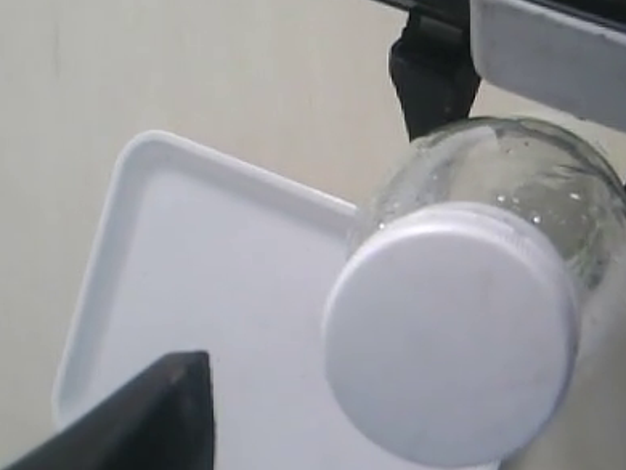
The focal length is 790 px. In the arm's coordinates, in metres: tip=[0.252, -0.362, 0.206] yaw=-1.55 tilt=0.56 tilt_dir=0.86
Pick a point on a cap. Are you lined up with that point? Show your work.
Cap: at (451, 332)
Going straight down, the gripper lands at: (444, 410)
Offset right in the image ≈ 0.001 m
Offset up in the image ≈ 0.012 m
Image right, in the arm's axes = (cos(yaw), sin(yaw)) = (cos(-1.55), sin(-1.55)) = (0.021, -1.000)
Image up, in the arm's axes = (-sin(yaw), cos(yaw)) = (1.000, 0.021)
Move = offset right × image right + offset up × image up = 0.001 × (0.021, -1.000) + 0.012 × (1.000, 0.021) = (0.012, -0.001) m
Goal = tip + move = (0.252, -0.362) + (0.012, -0.001) = (0.264, -0.363) m
Length of the move = √(0.012² + (-0.001)²) = 0.012 m
Lined up (within 0.02 m)? 0.012 < 0.02, so yes
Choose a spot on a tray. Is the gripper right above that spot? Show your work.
Tray: at (193, 305)
Going straight down, the gripper lands at: (444, 410)
Offset right in the image ≈ -0.245 m
Offset up in the image ≈ -0.023 m (measured in the arm's xy plane; from this camera angle, the point appears above the landing spot)
Image right, in the arm's axes = (cos(yaw), sin(yaw)) = (cos(-1.55), sin(-1.55)) = (0.021, -1.000)
Image up, in the arm's axes = (-sin(yaw), cos(yaw)) = (1.000, 0.021)
Move = offset right × image right + offset up × image up = -0.245 × (0.021, -1.000) + (-0.023) × (1.000, 0.021) = (-0.028, 0.245) m
Goal = tip + move = (0.252, -0.362) + (-0.028, 0.245) = (0.224, -0.117) m
Length of the move = √((-0.028)² + 0.245²) = 0.247 m
Lined up (within 0.02 m)? 0.247 ≥ 0.02, so no
